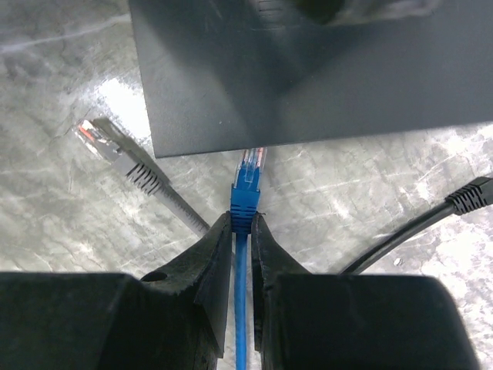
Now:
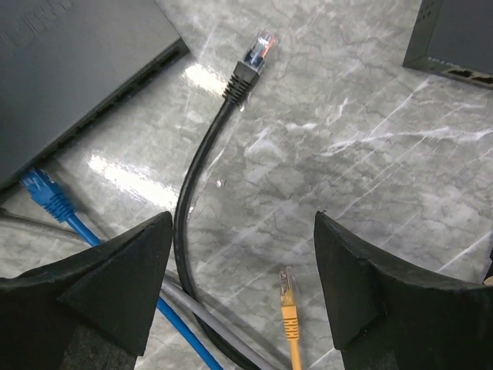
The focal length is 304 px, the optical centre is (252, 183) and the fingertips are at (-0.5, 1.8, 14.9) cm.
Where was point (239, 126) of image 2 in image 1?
[452, 222]
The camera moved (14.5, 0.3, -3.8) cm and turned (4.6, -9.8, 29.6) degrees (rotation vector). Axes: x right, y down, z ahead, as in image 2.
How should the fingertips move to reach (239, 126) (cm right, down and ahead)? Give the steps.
Match in image 1: (452, 222)
Lens distortion: small
Corrected for the turn = (452, 222) rotated by (-4.6, 9.8, -29.6) degrees = (533, 119)
Disparity in x = 533 - 239 = 294 px
Pixels from centre = 533 - 252 = 281 px
Depth = (focal length * move right - pixels from centre * move ahead) / disparity = (304 * 14.5 - 281 * (-3.8)) / 294 = (4408 - (-1067.8)) / 294 = 5475.8 / 294 = 18.6 cm
Right of the camera = (x - centre x) * depth / focal length = (239 - 252) * 18.6 / 304 = -0.8 cm
Down from the camera = (y - centre y) * depth / focal length = (126 - 183) * 18.6 / 304 = -3.5 cm
Offset = (right, down, depth) - fingertips = (-0.8, -3.5, 18.6) - (-0.5, 1.8, 14.9) = (-0.3, -5.3, 3.7) cm
Between the fingers? no
